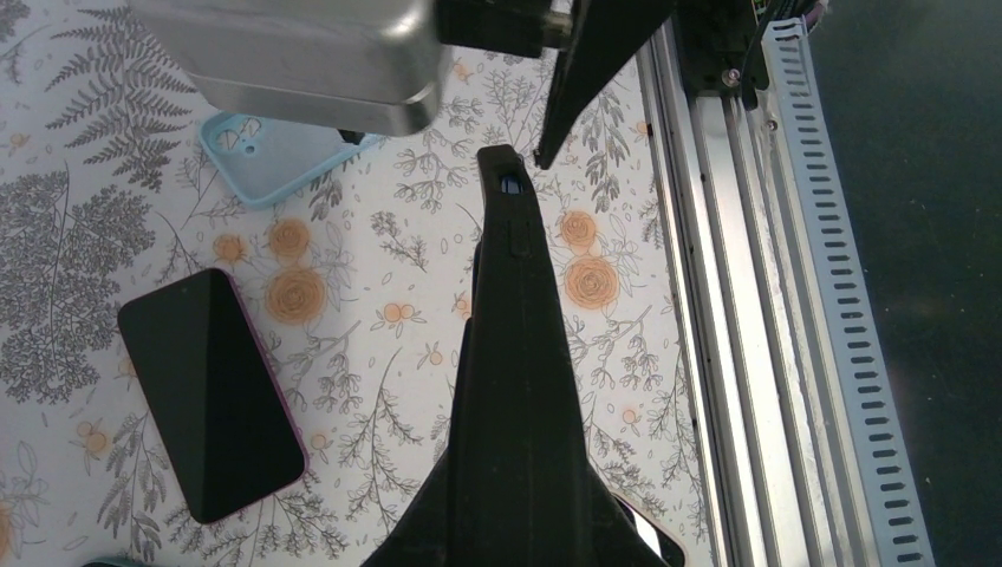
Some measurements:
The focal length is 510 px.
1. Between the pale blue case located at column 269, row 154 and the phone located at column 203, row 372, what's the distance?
That's roughly 15.4cm.
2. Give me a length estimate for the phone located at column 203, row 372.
I'd say 14.5cm.
